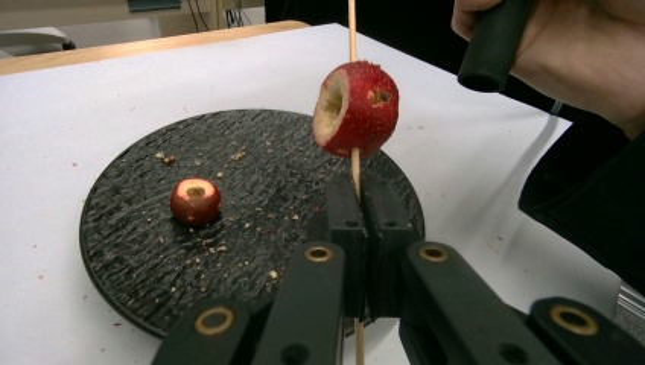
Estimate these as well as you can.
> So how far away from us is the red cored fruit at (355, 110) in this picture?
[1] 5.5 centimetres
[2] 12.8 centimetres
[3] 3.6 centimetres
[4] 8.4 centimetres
4
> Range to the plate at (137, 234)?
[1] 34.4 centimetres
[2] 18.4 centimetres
2
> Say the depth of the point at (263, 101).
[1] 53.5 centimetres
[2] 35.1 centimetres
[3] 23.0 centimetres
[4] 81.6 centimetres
2
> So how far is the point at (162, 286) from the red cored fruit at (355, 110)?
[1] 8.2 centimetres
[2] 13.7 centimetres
2
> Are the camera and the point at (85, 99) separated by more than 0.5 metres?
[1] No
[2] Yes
1
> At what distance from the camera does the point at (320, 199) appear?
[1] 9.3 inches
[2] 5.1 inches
1
